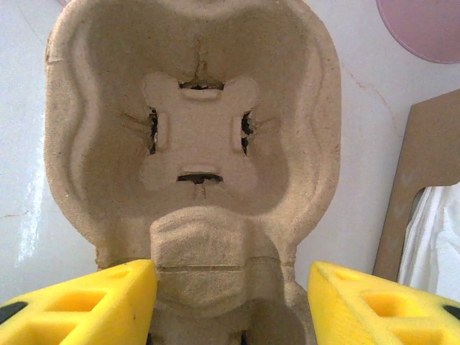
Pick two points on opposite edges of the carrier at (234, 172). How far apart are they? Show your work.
Physical span ≈ 10.1 cm
Edges: (47, 172), (338, 172)
Span in pixels = 338 - 47 = 291 px
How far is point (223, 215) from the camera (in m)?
0.10
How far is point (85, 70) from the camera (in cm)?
9.7
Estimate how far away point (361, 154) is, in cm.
19.3
